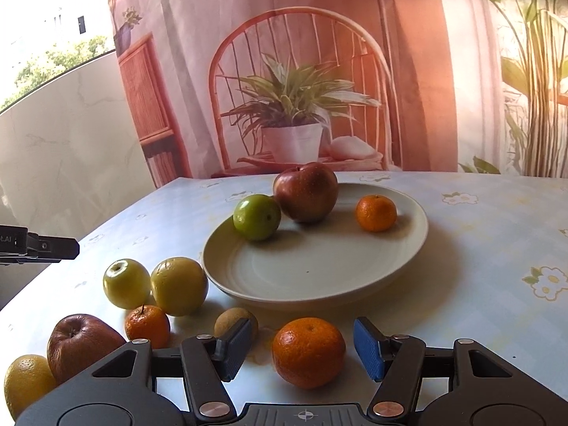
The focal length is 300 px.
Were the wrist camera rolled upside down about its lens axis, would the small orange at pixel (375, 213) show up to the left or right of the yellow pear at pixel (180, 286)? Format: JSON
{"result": "left"}
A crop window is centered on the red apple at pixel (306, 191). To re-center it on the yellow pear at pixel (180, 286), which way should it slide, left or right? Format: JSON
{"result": "left"}
